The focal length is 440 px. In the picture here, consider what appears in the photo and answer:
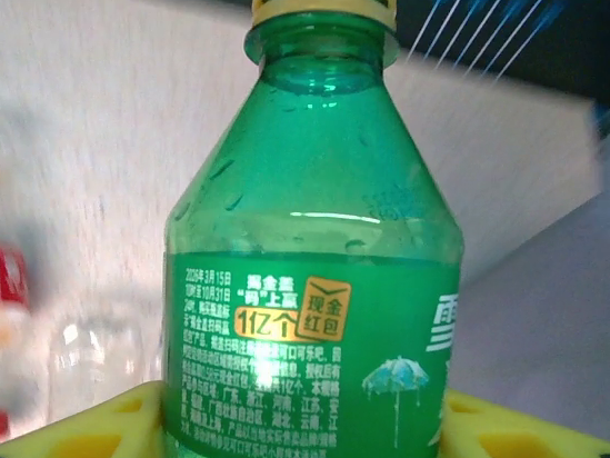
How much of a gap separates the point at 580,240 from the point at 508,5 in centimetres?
25.1

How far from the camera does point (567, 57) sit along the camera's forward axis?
1.615 feet

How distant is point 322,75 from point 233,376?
0.170ft

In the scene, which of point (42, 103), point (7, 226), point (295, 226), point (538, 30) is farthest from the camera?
point (538, 30)

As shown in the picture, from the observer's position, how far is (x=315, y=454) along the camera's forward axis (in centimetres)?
6.1

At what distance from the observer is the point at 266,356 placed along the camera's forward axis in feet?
0.201

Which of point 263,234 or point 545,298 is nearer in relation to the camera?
point 263,234

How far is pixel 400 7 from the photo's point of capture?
464 mm

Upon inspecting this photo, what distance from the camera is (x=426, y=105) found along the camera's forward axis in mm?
489

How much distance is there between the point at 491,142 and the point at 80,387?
0.463m

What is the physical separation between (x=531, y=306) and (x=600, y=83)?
0.956 feet

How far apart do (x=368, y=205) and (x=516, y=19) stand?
494mm

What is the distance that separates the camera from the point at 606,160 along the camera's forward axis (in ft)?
1.684

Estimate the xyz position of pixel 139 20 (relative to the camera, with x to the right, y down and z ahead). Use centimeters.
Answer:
(-17.5, -22.0, 46.0)

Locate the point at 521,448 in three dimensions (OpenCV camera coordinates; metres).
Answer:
(0.036, 0.036, 0.070)

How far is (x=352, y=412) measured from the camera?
6.1 cm

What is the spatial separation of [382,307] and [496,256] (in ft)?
1.343

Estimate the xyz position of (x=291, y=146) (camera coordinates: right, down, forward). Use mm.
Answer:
(-2, -13, 69)

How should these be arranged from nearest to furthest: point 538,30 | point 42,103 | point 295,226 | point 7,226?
point 295,226 < point 7,226 < point 42,103 < point 538,30

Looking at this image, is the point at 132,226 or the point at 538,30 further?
the point at 538,30

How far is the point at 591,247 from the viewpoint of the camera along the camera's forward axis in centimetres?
45.7

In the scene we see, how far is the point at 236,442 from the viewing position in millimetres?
63
